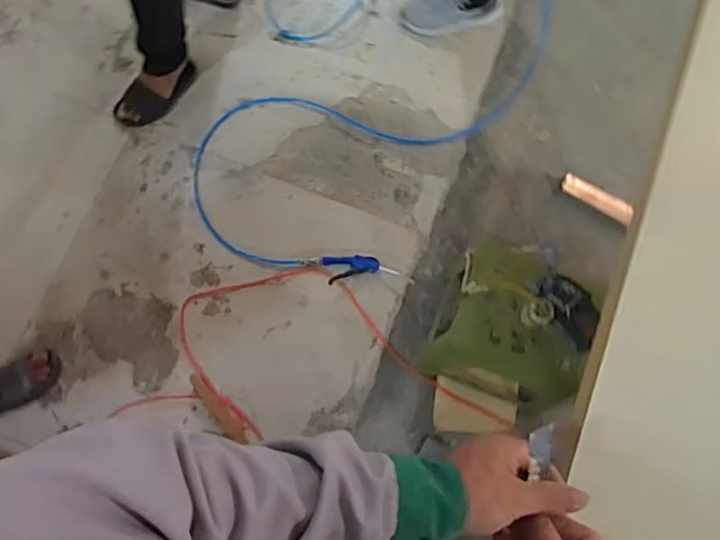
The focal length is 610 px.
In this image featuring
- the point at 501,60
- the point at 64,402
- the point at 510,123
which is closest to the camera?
the point at 64,402

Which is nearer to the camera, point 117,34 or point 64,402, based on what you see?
point 64,402

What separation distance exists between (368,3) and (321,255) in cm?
71.7

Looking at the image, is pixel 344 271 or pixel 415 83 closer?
pixel 344 271

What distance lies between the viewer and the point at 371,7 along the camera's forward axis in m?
1.701

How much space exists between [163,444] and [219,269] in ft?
3.795

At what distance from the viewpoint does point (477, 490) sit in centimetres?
47.8

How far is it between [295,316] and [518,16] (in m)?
1.022

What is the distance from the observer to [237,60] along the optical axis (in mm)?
1621

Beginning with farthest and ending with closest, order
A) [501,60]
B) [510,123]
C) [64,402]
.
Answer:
1. [501,60]
2. [510,123]
3. [64,402]

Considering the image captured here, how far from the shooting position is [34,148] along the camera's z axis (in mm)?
1548

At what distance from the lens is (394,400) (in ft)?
4.738

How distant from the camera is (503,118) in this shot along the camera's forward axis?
5.118ft

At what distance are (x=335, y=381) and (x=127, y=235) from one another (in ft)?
2.038

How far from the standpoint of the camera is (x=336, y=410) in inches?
55.62

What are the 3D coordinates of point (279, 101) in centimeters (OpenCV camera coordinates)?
(-21.2, -44.4, 161.2)

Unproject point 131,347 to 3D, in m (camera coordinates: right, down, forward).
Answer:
(-0.537, 0.183, 1.439)

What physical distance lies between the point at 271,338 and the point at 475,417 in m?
0.507

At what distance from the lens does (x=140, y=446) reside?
34.6cm

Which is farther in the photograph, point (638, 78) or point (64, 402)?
point (638, 78)

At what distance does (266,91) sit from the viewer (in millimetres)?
1610

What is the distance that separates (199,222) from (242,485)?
1190 mm

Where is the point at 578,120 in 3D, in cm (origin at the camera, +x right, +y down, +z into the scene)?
(58.5, -40.3, 163.9)
